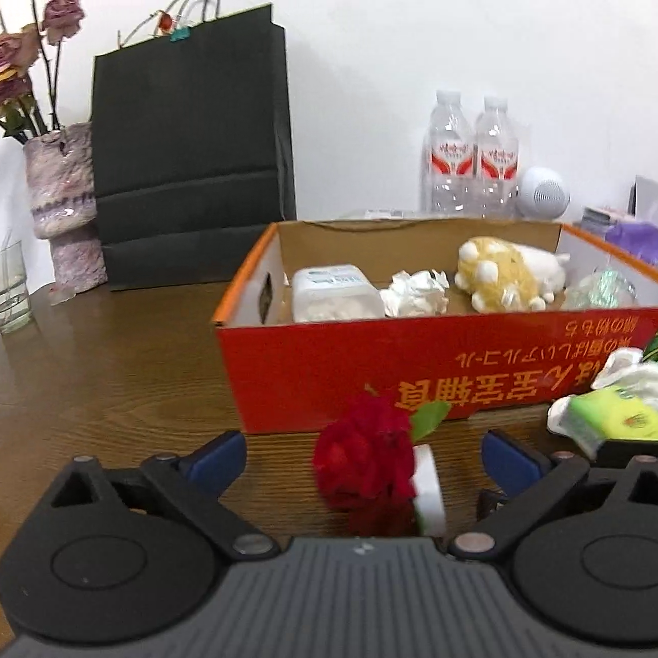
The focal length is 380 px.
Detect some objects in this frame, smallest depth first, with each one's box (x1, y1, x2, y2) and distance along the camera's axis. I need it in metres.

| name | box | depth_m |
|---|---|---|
| red rose flower | [313, 392, 415, 511] | 0.133 |
| clear plastic container | [292, 264, 385, 323] | 0.271 |
| yellow plush toy | [455, 237, 546, 313] | 0.290 |
| crumpled white tissue | [379, 270, 449, 318] | 0.293 |
| flower vase | [24, 123, 107, 293] | 0.334 |
| black paper bag | [92, 5, 295, 289] | 0.357 |
| clear plastic bottle | [428, 91, 474, 215] | 0.426 |
| clear plastic bottle | [472, 97, 519, 217] | 0.429 |
| white round speaker | [516, 167, 570, 220] | 0.445 |

